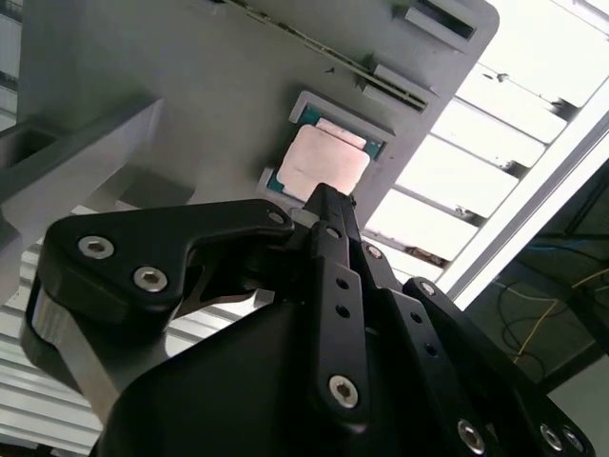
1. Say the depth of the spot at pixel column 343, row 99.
205 millimeters
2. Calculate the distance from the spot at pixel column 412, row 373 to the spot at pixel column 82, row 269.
68 millimeters
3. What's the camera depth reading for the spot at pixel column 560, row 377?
1552 millimeters
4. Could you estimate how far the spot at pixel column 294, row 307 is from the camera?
91 millimeters
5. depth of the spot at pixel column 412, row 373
78 millimeters
